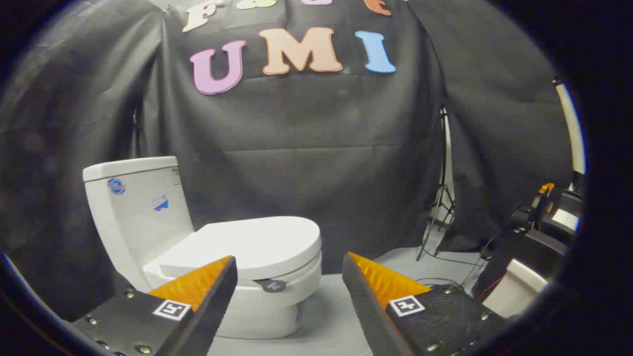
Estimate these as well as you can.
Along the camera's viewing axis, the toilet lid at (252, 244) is 420 millimeters out.
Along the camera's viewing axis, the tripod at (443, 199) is 1131 millimeters out.
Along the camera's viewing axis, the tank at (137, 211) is 388 millimeters out.
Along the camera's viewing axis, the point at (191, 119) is 822 millimeters out.
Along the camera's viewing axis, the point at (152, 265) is 379 millimeters out.
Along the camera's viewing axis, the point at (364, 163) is 862 millimeters out.
